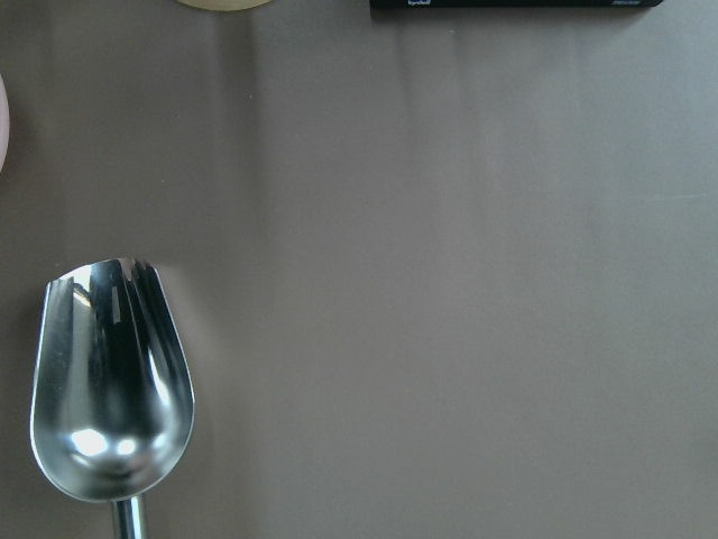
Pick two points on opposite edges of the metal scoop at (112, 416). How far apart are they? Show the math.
Actual size: about 14.7 cm
Endpoints: (105, 501), (125, 259)
Apparent size = sqrt((125 - 105)^2 + (501 - 259)^2) = 243 px
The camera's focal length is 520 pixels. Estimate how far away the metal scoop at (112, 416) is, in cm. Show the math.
Depth = focal length * actual size / apparent size = 520 * 14.7 / 243 = 31.5 cm
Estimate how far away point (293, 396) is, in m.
0.35
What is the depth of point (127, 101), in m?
0.35
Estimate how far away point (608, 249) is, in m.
0.37
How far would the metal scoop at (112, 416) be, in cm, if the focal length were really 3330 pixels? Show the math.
Depth = focal length * actual size / apparent size = 3330 * 14.7 / 243 = 201.4 cm
